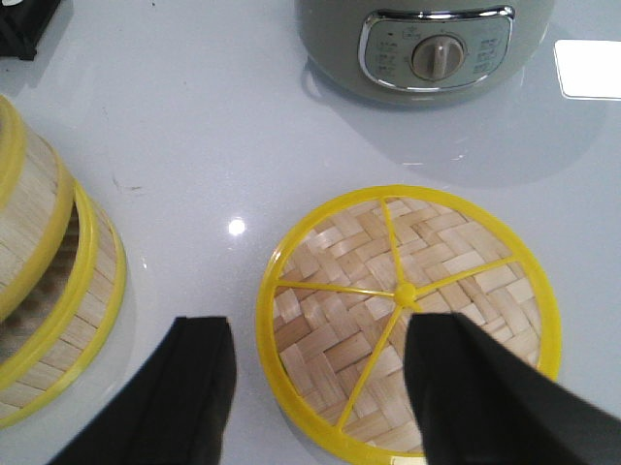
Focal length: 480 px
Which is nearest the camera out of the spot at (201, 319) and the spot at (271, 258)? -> spot at (201, 319)
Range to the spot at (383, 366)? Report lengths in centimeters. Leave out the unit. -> 32.5
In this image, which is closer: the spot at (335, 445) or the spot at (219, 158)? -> spot at (335, 445)
